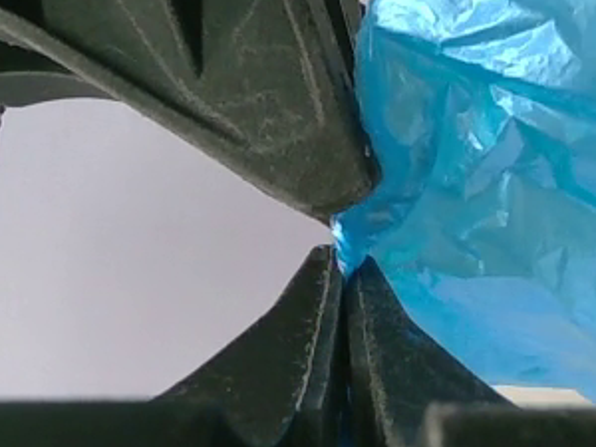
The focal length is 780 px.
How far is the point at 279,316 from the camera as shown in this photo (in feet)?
0.35

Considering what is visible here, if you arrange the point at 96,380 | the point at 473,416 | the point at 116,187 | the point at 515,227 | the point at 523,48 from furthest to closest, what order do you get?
1. the point at 116,187
2. the point at 96,380
3. the point at 515,227
4. the point at 523,48
5. the point at 473,416

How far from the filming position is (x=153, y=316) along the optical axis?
640 mm

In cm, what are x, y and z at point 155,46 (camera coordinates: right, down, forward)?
(-2.5, -3.1, 13.8)

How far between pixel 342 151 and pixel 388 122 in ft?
0.04

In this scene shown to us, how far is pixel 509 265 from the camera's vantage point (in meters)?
0.15

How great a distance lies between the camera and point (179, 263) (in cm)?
65.5

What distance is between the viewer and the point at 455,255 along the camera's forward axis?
0.14 metres

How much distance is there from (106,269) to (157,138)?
11.9cm

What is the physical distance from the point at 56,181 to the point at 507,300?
56.0cm

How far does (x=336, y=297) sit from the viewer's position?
0.387 ft

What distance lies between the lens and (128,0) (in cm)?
14.1

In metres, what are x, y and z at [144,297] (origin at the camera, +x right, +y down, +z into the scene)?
(-0.123, 0.058, 0.643)

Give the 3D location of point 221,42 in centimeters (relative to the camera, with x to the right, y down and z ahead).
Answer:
(-1.3, -3.1, 13.3)

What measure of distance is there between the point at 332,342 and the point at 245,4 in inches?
2.37

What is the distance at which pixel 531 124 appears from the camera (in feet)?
0.43

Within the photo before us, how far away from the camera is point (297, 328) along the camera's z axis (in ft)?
0.33

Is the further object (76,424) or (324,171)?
(324,171)

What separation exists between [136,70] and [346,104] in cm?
4.0

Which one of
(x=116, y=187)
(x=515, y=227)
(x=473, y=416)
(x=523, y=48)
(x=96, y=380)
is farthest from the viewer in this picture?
(x=116, y=187)

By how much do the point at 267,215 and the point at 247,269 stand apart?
50 millimetres

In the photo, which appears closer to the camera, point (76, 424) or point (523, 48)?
point (76, 424)

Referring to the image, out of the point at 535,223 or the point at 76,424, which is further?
the point at 535,223
